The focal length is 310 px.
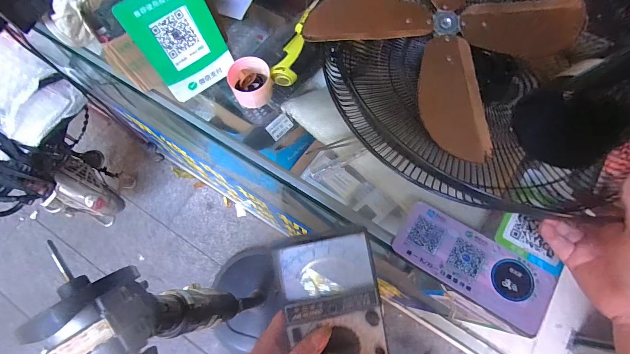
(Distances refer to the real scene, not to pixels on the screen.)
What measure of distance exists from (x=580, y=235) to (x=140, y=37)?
0.63 metres

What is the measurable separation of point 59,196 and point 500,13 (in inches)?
52.57

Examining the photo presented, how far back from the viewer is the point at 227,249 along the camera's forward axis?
145.6 centimetres

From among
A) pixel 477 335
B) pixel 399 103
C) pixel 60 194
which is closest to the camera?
pixel 399 103

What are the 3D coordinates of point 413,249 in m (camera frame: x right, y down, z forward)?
(0.133, 0.100, 0.429)

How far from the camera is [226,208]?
4.754 ft

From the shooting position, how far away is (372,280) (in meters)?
0.34

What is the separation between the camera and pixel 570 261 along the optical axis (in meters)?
0.38

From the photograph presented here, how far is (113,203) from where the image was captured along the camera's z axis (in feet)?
3.79

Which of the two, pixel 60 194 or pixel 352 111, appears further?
pixel 60 194

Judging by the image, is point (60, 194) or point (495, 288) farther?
point (60, 194)

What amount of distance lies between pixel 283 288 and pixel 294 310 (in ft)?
0.09

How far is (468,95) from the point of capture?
46.9cm

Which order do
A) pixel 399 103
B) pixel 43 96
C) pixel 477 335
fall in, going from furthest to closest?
pixel 477 335 → pixel 43 96 → pixel 399 103

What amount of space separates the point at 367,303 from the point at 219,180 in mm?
1235

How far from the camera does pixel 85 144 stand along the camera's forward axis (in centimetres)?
147.0

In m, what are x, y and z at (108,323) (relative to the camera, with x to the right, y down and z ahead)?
(-0.209, 0.149, 0.302)

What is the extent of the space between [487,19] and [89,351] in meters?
0.69

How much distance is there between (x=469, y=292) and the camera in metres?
0.41

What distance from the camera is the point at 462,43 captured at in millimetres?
486

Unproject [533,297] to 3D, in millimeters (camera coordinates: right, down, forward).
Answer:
(280, 156, 409)

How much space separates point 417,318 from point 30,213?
5.868ft

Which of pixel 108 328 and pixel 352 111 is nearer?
pixel 108 328
